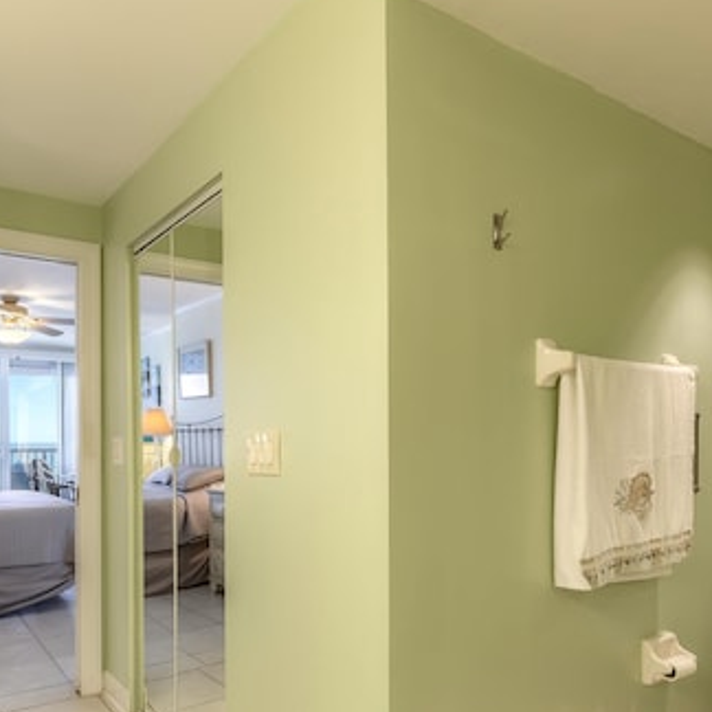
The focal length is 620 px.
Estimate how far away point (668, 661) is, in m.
1.839
